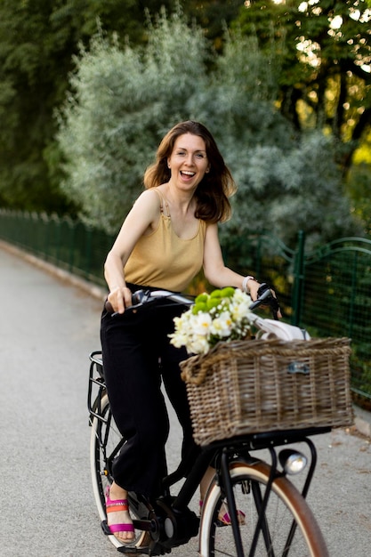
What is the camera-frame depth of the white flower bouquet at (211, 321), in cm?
264.6
